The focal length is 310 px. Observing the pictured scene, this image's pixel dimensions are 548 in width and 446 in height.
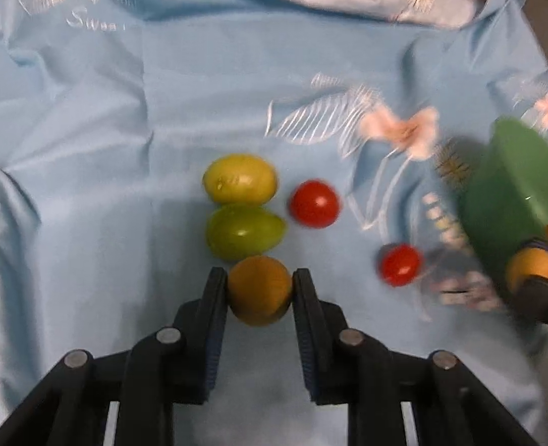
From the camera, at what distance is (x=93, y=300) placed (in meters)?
0.15

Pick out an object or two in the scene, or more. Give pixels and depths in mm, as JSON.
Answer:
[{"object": "yellow lemon", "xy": [239, 178], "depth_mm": 182}, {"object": "blue cloth", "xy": [86, 123], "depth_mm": 179}, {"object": "orange fruit", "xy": [258, 291], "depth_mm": 109}]

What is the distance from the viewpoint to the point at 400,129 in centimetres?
25.9

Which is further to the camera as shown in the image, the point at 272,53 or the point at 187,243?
the point at 272,53

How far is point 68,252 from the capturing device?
15.8 cm

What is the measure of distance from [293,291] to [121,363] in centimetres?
6.6

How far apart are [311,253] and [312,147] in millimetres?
86

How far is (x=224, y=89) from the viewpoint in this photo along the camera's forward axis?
257 mm

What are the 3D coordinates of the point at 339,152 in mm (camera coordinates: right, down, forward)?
(52, -55, 237)

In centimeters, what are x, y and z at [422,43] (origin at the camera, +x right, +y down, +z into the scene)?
(24.0, -27.8, 38.8)

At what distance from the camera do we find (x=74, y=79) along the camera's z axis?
0.22 metres

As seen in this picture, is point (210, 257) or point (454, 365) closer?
point (454, 365)

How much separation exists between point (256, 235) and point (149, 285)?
67mm

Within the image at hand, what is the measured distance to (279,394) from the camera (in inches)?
5.71

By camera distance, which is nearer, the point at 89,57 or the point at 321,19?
the point at 89,57

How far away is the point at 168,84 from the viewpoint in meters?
0.25

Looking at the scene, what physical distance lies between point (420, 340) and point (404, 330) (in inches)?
0.54

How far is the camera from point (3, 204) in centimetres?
13.1
